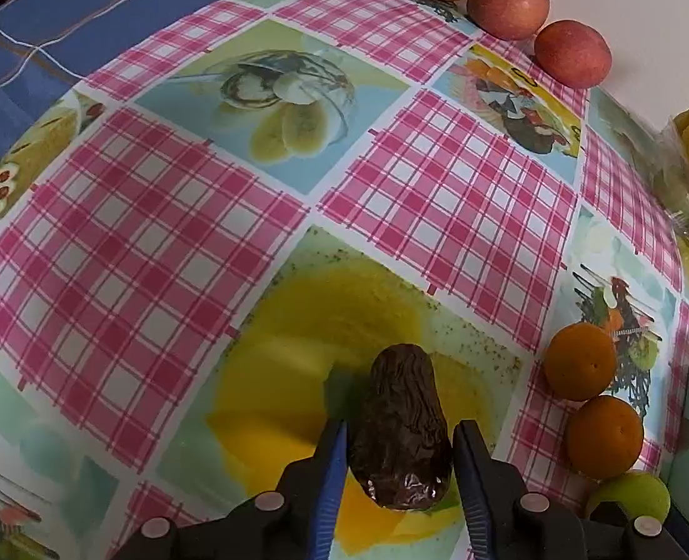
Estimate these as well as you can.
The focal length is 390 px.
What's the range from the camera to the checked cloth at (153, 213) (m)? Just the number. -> 0.145
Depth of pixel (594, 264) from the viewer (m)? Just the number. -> 0.197
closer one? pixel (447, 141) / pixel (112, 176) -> pixel (112, 176)
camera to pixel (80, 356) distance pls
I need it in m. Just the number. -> 0.115
